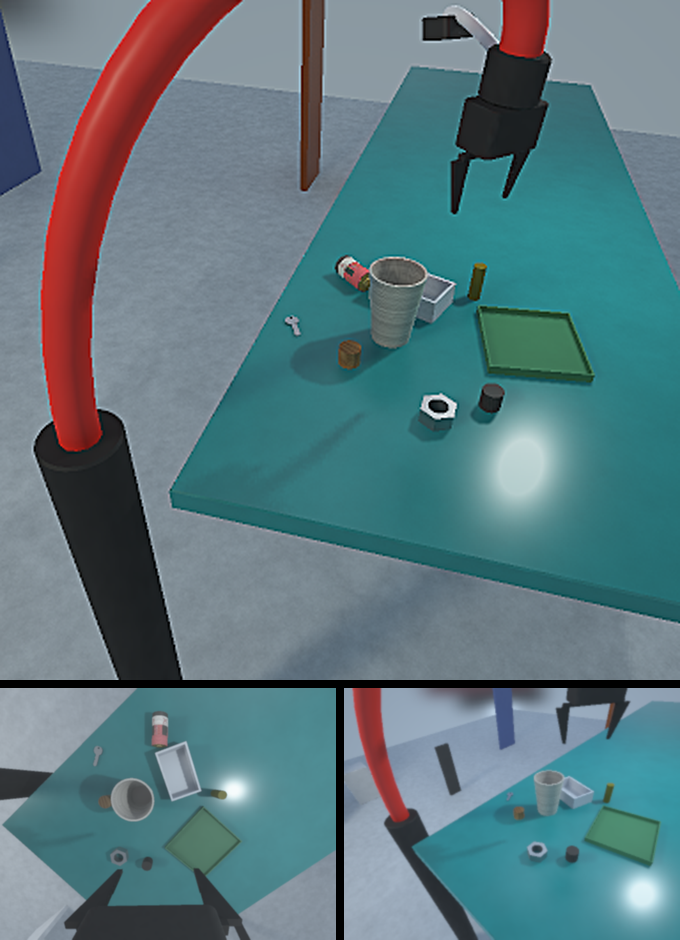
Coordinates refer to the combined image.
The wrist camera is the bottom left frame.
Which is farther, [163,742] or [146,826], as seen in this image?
[146,826]

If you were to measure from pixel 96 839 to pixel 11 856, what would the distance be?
1.683 metres

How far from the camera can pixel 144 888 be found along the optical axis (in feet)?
1.357

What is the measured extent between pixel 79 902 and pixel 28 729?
5.320 ft

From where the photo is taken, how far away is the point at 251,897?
1.379 ft

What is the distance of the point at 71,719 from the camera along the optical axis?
116.7 cm

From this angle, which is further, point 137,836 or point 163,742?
point 137,836

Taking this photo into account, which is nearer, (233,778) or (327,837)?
(233,778)

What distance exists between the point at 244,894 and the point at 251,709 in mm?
466

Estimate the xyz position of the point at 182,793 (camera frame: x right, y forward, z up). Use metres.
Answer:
(0.035, 0.357, 0.050)

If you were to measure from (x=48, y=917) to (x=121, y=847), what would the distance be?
6.241 ft

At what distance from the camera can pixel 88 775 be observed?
35.1 centimetres

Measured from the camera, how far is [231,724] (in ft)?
1.079

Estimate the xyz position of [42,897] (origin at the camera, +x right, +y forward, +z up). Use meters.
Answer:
(-1.260, 1.499, -0.843)

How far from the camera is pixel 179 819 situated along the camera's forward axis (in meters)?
0.373

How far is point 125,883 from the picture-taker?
41.0 centimetres

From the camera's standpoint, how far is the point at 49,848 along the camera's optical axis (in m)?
0.389
